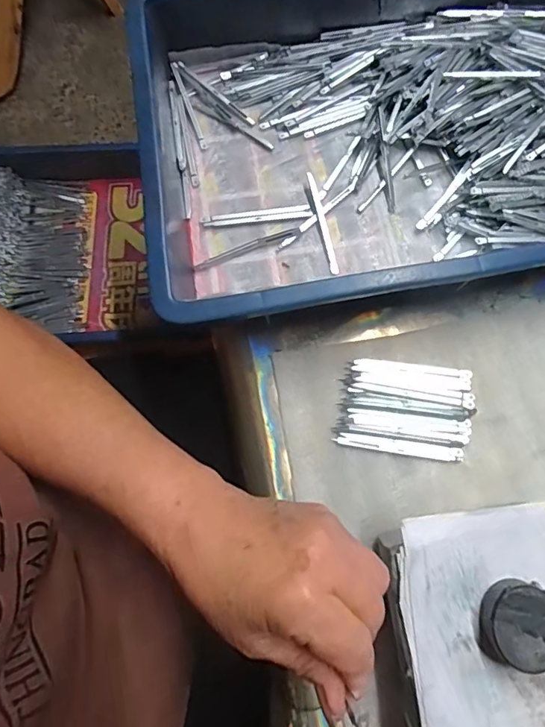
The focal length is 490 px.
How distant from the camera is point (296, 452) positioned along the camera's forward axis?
365 mm

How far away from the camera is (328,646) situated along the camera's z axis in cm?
22.4

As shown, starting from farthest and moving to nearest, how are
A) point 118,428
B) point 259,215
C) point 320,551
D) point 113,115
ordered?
point 113,115 → point 259,215 → point 118,428 → point 320,551

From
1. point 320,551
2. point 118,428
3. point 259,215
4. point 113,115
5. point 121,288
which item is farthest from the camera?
point 113,115

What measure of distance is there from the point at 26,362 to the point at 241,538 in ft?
0.491

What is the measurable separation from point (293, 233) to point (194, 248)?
7.9 cm

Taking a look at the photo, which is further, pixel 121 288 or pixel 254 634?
pixel 121 288

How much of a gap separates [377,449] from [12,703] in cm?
22.9

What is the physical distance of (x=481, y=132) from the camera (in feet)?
1.218

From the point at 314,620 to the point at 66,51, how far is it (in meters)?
1.233

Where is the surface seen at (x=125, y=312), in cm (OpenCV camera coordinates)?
(-19.2, -7.5, 68.2)

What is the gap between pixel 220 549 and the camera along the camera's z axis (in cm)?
24.5

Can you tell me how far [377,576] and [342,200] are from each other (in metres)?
0.280

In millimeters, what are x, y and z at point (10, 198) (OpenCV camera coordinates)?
(-349, -229, 685)

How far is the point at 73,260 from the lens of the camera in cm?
69.1

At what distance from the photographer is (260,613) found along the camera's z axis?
228mm

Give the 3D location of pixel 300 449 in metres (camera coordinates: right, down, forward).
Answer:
(0.022, 0.058, 0.365)

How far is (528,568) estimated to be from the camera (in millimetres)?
283

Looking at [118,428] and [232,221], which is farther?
[232,221]

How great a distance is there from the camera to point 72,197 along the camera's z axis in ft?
2.317

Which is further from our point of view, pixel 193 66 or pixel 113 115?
pixel 113 115

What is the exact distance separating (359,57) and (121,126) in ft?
2.571

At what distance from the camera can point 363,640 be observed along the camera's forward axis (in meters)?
0.232
